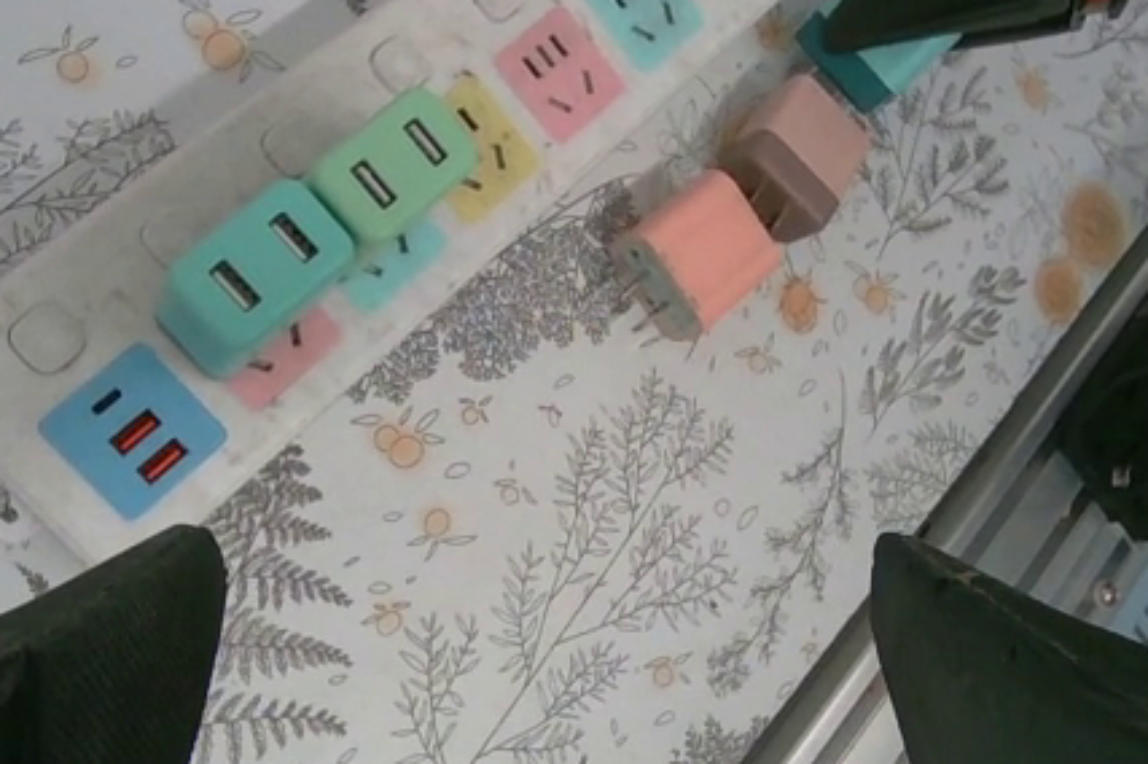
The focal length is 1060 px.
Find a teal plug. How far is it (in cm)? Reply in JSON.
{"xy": [254, 275], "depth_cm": 23.8}
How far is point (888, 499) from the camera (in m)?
0.408
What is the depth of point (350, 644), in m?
0.317
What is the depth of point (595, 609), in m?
0.351
